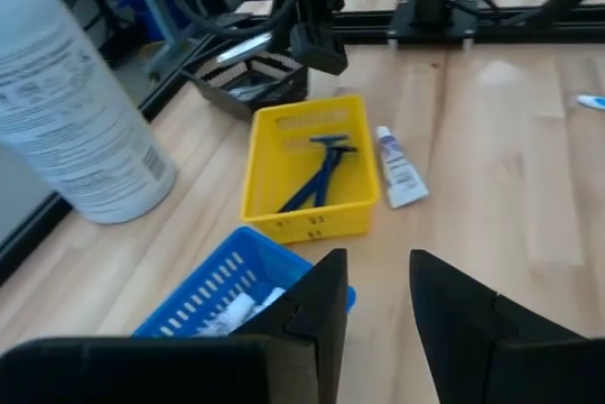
Prompt: With the camera's leftward direction counted as positive, is the sideways correction the gripper needs to line up with the white tube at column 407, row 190 negative or positive?
Response: negative

Prompt: If I rotate the picture 270 degrees clockwise, is the gripper below or above the white tube?
Response: below

